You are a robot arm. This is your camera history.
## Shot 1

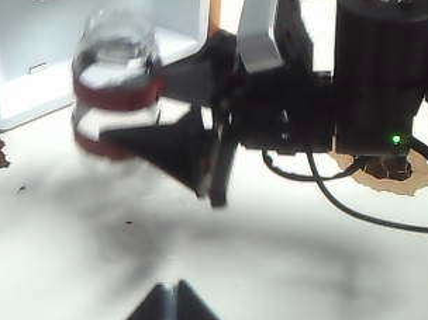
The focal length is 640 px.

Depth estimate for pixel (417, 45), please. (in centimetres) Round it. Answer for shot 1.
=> Approx. 35 cm
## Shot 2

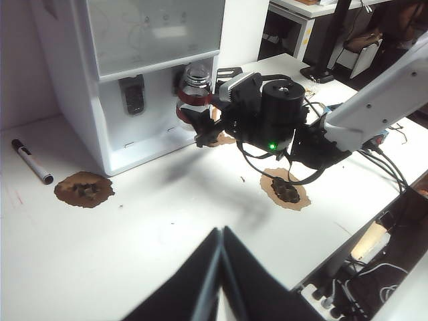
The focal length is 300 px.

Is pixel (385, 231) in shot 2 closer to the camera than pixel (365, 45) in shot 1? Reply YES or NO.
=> NO
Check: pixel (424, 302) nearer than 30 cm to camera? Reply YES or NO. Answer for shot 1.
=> NO
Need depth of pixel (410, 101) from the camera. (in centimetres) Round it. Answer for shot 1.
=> Approx. 37 cm
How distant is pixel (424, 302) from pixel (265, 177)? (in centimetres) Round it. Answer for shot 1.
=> Approx. 16 cm
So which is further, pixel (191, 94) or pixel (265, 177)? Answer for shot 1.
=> Pixel (265, 177)
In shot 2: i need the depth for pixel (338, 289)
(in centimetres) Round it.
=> Approx. 121 cm
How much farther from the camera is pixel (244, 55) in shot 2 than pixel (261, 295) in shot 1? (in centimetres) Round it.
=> 51 cm
